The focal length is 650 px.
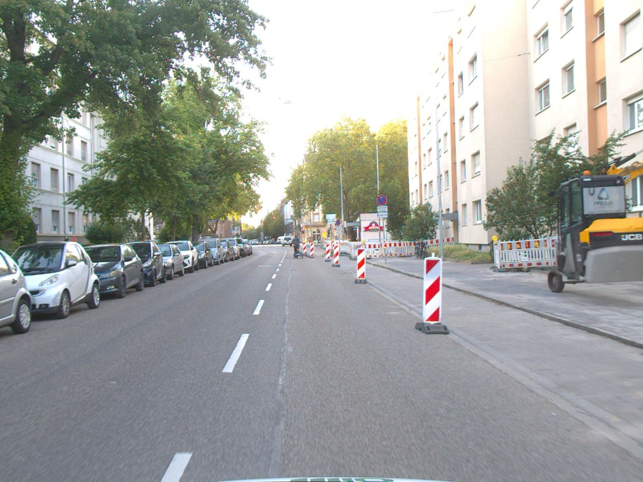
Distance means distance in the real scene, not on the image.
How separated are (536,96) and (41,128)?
25614 millimetres

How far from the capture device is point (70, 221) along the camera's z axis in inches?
2037

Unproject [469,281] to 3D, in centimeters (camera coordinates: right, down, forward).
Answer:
(461, 121, 2042)

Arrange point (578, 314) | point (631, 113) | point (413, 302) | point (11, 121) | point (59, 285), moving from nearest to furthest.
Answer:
point (578, 314) < point (59, 285) < point (413, 302) < point (11, 121) < point (631, 113)

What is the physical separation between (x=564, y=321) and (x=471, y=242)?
30.6m

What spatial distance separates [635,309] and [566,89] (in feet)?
72.2

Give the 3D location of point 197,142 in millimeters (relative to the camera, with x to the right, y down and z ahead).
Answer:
(-9697, -7397, 50737)

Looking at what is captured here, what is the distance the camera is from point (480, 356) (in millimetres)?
8667

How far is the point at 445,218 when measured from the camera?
45595 millimetres

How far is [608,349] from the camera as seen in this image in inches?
346

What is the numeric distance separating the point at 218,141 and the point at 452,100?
72.2 feet

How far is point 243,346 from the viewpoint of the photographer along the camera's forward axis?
938 cm

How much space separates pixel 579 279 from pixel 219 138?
50.5 meters

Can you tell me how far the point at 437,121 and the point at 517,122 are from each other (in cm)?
1798

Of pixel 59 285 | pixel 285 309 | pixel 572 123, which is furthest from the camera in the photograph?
pixel 572 123

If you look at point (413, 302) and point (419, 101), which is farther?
point (419, 101)

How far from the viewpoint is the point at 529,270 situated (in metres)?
23.7

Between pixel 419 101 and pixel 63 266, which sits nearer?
pixel 63 266

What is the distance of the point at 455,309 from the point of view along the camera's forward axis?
13.9 m

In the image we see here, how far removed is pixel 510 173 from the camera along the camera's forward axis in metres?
32.2

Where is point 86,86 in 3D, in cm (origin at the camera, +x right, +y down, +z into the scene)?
(-822, -515, 2245)

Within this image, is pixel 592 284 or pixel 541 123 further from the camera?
pixel 541 123

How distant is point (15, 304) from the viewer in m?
10.8
